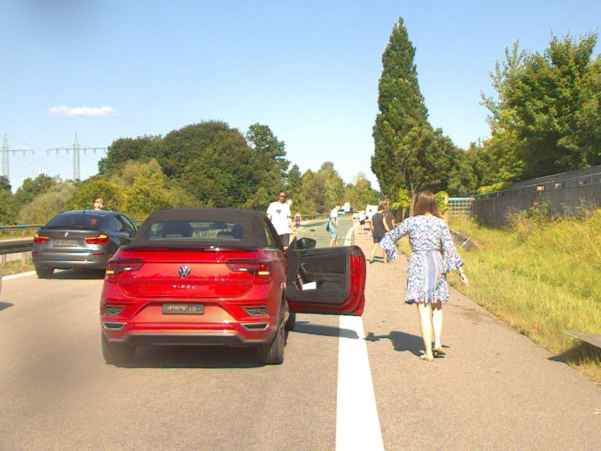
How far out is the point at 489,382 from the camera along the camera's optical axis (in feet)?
26.1

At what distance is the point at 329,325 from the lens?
11.9 meters

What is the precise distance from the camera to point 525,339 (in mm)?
10624

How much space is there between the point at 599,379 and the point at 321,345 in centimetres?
332

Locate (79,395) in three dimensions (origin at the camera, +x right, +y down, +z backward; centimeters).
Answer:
(-183, 134, -753)

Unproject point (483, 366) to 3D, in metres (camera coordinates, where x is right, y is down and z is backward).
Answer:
(1.85, 1.36, -8.80)

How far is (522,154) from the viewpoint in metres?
36.1

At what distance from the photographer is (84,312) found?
13706 mm

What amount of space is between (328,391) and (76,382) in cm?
224

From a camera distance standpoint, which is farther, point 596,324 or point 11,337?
point 11,337

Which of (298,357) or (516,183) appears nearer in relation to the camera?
(298,357)

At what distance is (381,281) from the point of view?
772 inches

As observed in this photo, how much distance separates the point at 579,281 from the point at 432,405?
38.5 ft

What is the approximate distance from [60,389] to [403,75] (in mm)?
59775

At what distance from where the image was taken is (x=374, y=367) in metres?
8.73

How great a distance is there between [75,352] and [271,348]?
237 centimetres

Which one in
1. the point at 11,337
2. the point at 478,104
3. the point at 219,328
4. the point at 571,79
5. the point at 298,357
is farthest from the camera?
the point at 478,104

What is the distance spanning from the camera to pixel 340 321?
12.3 m

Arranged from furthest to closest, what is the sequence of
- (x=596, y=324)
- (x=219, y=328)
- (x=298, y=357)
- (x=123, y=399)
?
1. (x=596, y=324)
2. (x=298, y=357)
3. (x=219, y=328)
4. (x=123, y=399)

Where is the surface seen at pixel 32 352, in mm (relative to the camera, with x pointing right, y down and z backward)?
(-2881, 1305, -9815)

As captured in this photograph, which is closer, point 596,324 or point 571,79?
point 596,324

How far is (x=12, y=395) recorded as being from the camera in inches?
300

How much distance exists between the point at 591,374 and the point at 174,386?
393cm
